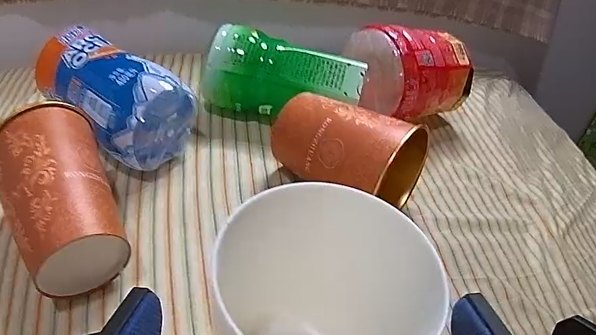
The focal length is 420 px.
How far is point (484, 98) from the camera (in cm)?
42.3
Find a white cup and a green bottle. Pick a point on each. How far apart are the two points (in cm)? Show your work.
White cup: pixel (328, 286), depth ≈ 17.3 cm
Green bottle: pixel (253, 73), depth ≈ 29.1 cm
Difference across the image ≈ 13.2 cm
Depth difference = 29.1 − 17.3 = 11.8 cm
Distance = √(difference across the image² + depth difference²) = √(13.2² + 11.8²) = 17.7 cm
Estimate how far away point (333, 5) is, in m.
0.405
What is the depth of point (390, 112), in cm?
32.0
